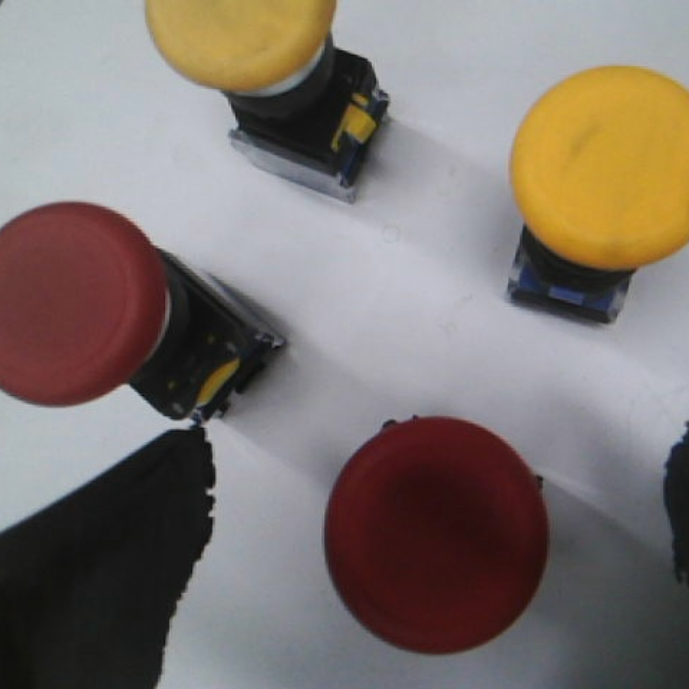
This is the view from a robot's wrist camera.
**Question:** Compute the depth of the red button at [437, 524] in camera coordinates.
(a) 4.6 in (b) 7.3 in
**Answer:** (a)

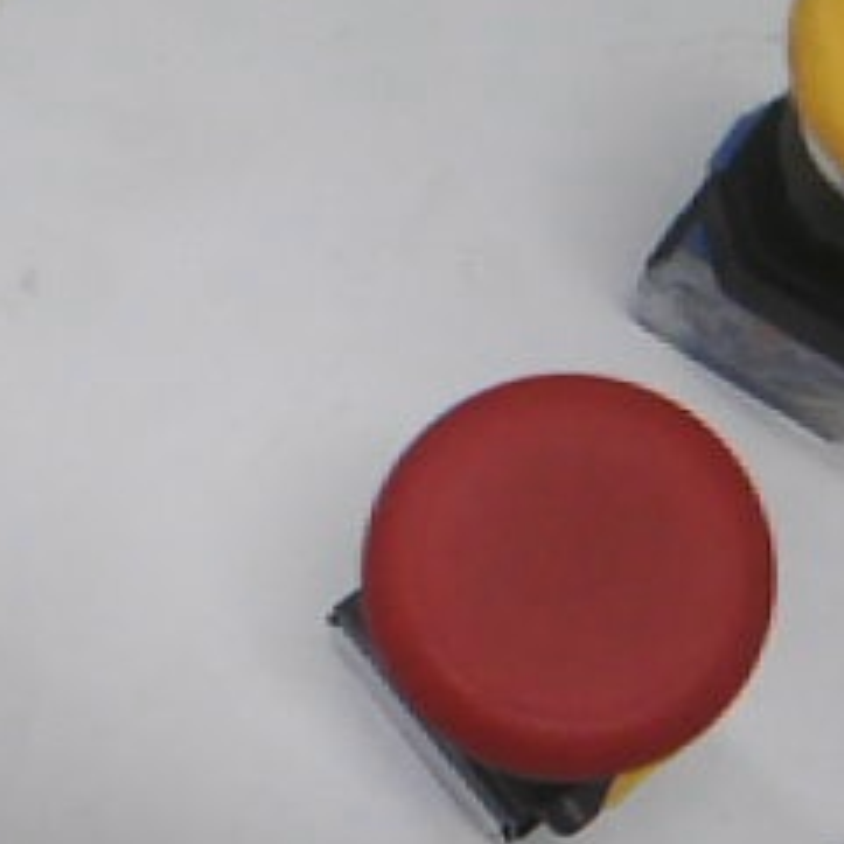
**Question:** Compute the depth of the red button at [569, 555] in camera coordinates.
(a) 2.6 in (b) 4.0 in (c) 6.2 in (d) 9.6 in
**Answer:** (c)

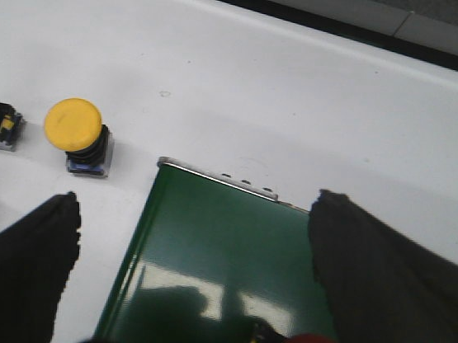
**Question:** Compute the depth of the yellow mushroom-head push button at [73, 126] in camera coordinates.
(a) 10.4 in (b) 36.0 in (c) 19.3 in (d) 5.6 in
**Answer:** (a)

